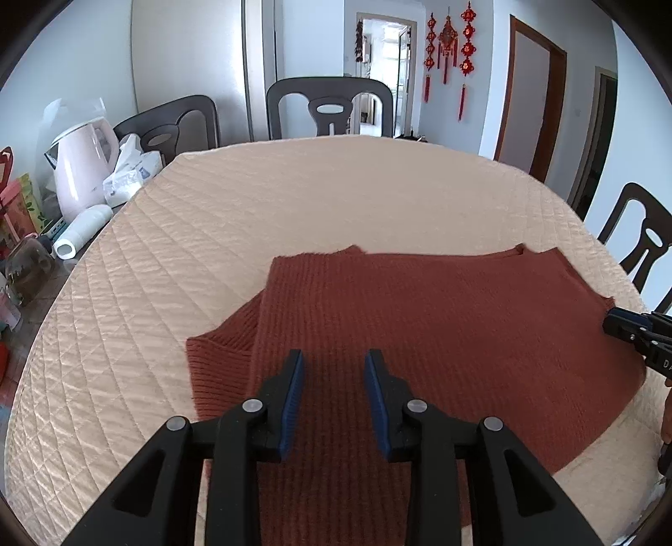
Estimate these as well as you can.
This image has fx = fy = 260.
- Can you see whether the cream quilted table cover seen at x=294, y=202 or the rust-red ribbed knit garment seen at x=420, y=328 is farther from the camera?
- The cream quilted table cover.
- distance from camera to the white plastic bag seen at x=130, y=172, in centimeters? Write numbers in words.
- Thirty-five centimetres.
- How far back from the lens is point x=431, y=393, in centimeters? Write numbers in words.
- Twelve centimetres.
- how far the cream quilted table cover seen at x=294, y=202 from the rust-red ribbed knit garment seen at x=420, y=328
In centimeters, please. Write numbers in words.
- Twenty-two centimetres.
